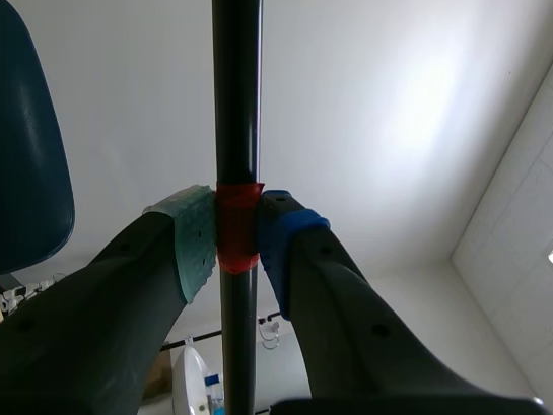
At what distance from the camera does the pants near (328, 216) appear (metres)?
pants not visible
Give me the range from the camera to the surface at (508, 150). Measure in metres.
~2.19 metres
